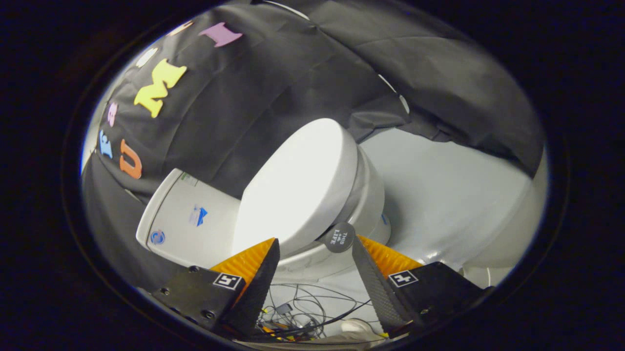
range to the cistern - 13.2 inches
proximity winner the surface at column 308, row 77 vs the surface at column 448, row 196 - The surface at column 448, row 196
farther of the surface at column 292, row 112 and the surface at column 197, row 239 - The surface at column 292, row 112
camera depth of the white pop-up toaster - Not in frame
